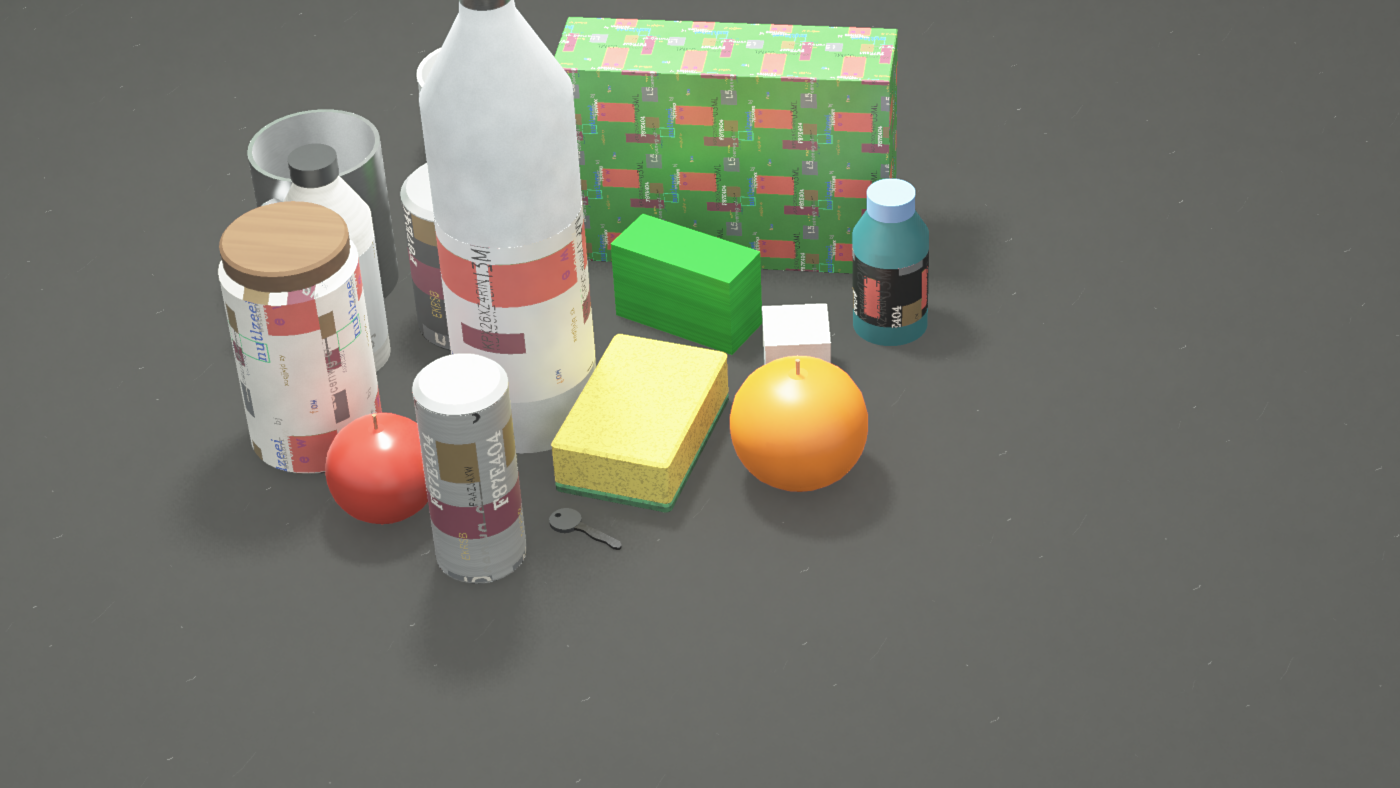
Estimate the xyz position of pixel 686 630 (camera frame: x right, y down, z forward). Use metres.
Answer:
(-0.008, 0.134, 1.457)

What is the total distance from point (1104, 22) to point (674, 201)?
1.445 feet

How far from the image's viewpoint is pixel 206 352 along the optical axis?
1677 mm

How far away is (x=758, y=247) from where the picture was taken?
1712mm

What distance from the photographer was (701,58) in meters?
1.647

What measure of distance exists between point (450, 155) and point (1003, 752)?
17.83 inches

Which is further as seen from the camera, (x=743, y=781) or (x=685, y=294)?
(x=685, y=294)

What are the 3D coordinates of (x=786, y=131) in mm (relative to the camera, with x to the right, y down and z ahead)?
(55, -168, 1651)

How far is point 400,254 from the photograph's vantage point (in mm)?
1754

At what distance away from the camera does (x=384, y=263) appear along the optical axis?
170.2 centimetres

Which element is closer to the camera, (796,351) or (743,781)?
(743,781)

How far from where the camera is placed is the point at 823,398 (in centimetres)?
150.1

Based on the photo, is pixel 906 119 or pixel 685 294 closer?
pixel 685 294

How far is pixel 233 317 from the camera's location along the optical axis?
151.3cm

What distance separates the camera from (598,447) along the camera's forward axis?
1.527 meters

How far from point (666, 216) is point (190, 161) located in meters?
0.379

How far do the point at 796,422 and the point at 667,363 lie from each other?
0.124m
